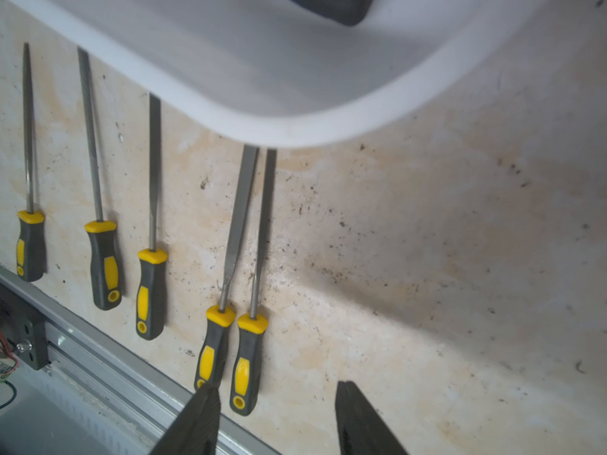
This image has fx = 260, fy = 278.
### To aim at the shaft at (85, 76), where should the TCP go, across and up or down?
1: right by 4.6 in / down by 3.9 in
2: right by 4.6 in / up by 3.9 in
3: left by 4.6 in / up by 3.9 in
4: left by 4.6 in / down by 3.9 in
3

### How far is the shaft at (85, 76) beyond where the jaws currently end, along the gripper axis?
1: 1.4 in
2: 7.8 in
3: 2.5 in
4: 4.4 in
4

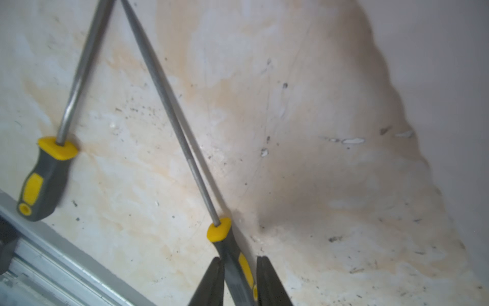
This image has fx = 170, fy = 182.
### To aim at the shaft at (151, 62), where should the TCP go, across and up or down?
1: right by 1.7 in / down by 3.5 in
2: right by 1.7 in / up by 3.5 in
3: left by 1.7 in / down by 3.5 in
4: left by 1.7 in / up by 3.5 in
4

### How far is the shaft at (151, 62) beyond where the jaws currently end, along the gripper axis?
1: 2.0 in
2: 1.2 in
2

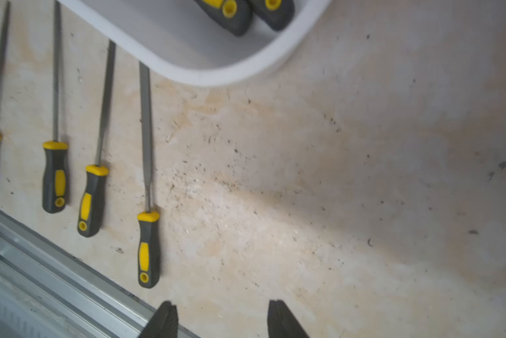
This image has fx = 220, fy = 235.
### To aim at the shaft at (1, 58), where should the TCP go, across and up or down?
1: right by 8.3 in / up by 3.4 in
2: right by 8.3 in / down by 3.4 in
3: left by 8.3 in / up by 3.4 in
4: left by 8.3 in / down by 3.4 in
3

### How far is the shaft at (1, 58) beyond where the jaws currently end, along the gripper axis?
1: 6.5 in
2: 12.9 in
1

